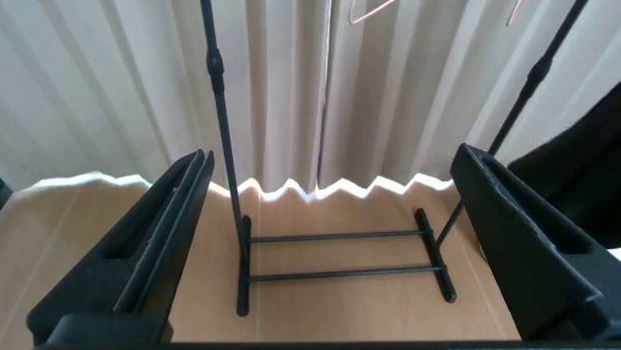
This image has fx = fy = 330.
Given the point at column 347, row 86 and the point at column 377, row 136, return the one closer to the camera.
point at column 347, row 86

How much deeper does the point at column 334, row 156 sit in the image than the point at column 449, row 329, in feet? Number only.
0.9

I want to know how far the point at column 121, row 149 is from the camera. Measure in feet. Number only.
4.4

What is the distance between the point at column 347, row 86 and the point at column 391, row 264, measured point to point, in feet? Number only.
2.3

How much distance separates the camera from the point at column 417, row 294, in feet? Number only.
4.1

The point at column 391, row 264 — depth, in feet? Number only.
4.3

